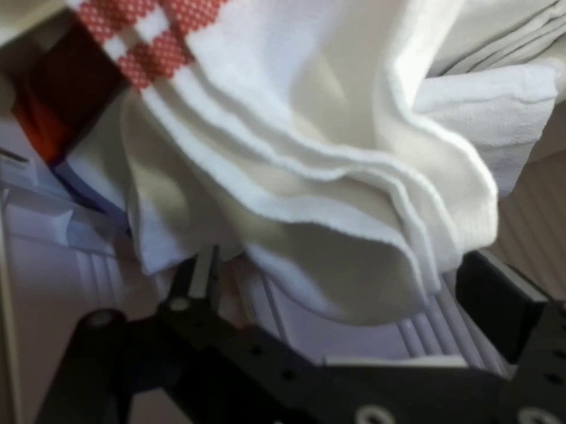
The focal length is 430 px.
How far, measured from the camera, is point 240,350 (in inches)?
3.56

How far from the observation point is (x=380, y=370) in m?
0.096

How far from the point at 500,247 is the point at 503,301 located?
0.235m

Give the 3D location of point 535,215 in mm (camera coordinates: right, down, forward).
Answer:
(195, 3, 348)

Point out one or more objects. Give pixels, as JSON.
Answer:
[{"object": "towel", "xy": [290, 165]}]

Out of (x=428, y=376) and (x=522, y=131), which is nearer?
(x=428, y=376)

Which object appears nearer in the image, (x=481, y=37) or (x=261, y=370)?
(x=261, y=370)

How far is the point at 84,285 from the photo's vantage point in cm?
19.6

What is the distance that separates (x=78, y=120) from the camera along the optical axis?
181 millimetres

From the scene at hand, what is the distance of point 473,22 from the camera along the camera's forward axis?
0.194 m

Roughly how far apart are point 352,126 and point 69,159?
0.124 m

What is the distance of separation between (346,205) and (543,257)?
0.901 feet

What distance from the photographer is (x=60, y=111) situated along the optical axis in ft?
0.596

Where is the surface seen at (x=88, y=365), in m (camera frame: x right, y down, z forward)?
(-0.041, 0.032, 0.088)

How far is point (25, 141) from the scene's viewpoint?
179 mm

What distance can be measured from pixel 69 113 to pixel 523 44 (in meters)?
0.206

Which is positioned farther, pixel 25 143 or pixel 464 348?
pixel 464 348

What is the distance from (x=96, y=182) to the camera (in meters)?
0.185
